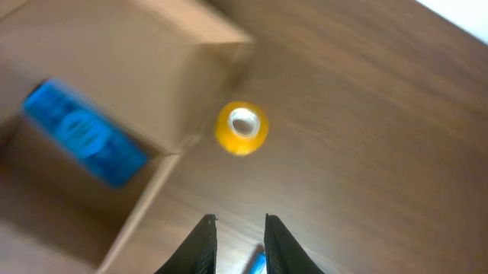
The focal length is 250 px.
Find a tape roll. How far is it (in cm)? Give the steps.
Pixel: (242, 124)
Opposite edges: (233, 153), (250, 103)
Apparent span = √((250 - 233)² + (153 - 103)²) = 53 px
Real span ≈ 7.1 cm
Distance = focal length × real span / apparent span = 250 × 7.1 / 53 = 33.5 cm
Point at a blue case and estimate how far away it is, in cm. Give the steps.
Pixel: (97, 144)
Opposite edges: (37, 89), (132, 176)
Apparent span = √((132 - 37)² + (176 - 89)²) = 129 px
Real span ≈ 14.9 cm
Distance = focal length × real span / apparent span = 250 × 14.9 / 129 = 28.9 cm
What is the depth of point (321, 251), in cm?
36.3
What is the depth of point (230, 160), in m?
0.340
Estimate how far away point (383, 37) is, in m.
0.357
